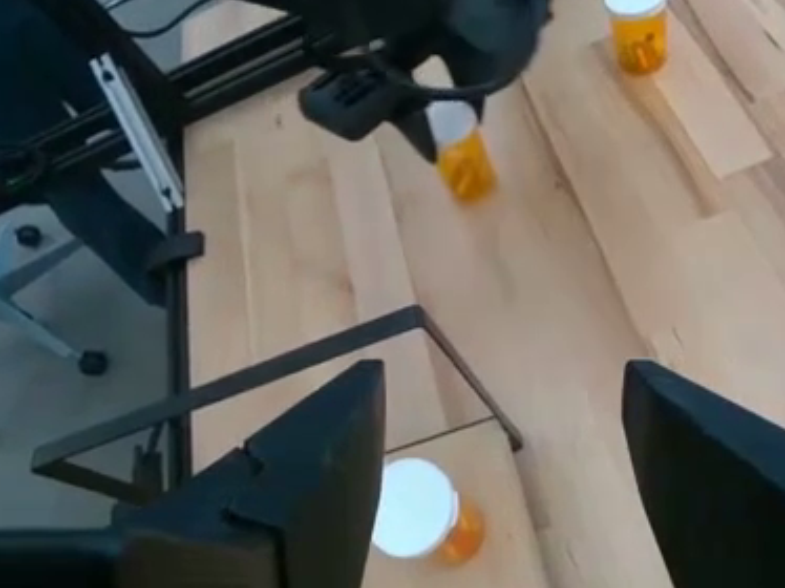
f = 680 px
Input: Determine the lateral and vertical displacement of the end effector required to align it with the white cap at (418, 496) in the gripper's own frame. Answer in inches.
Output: left by 1.0 in and down by 6.1 in
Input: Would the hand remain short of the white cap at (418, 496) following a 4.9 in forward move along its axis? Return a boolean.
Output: true
